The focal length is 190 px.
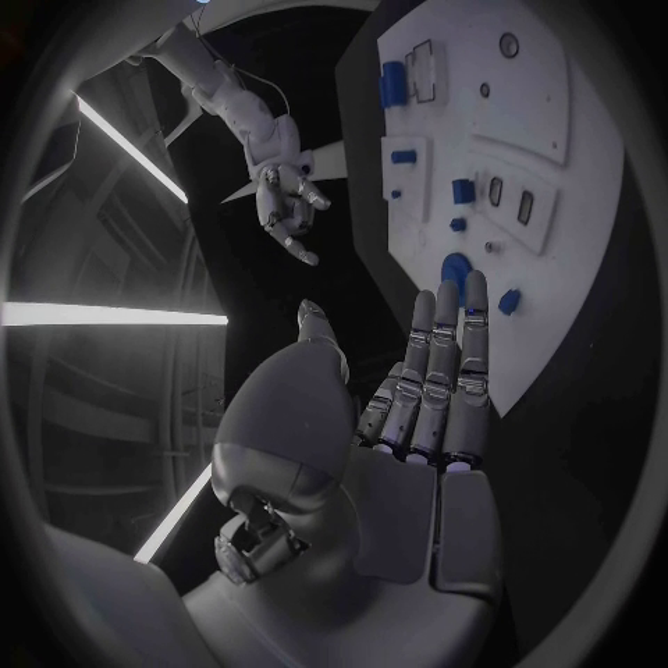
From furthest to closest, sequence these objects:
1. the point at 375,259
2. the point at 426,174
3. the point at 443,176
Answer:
1. the point at 375,259
2. the point at 426,174
3. the point at 443,176

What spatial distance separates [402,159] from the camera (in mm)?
220

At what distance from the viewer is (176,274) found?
201.4cm

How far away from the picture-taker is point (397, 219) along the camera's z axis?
12.42 inches

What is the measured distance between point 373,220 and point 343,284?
629 millimetres

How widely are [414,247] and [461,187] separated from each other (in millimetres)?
149

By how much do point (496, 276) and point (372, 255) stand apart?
38.2cm

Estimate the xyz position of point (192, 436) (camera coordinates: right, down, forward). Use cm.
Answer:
(-189.3, 106.3, 190.8)

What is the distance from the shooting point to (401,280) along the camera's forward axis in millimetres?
366

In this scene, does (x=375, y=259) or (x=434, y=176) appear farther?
(x=375, y=259)

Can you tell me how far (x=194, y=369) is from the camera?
208.6cm

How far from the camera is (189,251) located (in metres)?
2.148

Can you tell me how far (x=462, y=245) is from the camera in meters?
0.182

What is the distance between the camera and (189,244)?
210.1cm

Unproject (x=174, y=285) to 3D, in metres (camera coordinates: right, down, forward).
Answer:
(-2.190, -0.530, 1.952)

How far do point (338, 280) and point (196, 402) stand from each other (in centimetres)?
234.2

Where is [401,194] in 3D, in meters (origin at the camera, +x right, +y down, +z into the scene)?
(0.110, -0.193, 0.277)

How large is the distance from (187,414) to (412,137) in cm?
286.6

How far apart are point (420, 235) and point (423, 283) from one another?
62 millimetres

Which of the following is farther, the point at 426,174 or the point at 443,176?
the point at 426,174

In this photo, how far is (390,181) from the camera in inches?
11.75

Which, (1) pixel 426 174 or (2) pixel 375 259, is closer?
(1) pixel 426 174

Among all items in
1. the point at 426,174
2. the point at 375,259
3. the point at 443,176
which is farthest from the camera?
the point at 375,259
